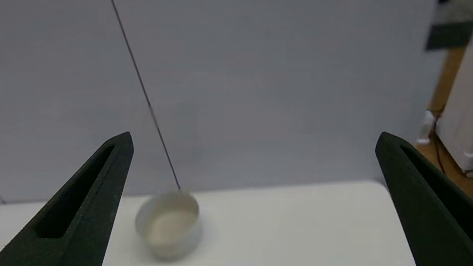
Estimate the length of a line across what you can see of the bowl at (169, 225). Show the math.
True size ≈ 12.3 cm
Edges: (162, 192), (175, 259)
Size in pixels = √((175 - 162)² + (259 - 192)²) = 68 px
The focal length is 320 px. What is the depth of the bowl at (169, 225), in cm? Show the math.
Distance from the camera = focal length · true size / size in pixels = 320 · 12.3 / 68 = 57.9 cm
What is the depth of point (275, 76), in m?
0.468
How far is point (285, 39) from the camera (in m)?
0.432
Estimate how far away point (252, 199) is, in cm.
62.5
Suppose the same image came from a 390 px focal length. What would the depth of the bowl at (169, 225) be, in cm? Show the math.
Distance from the camera = focal length · true size / size in pixels = 390 · 12.3 / 68 = 70.5 cm
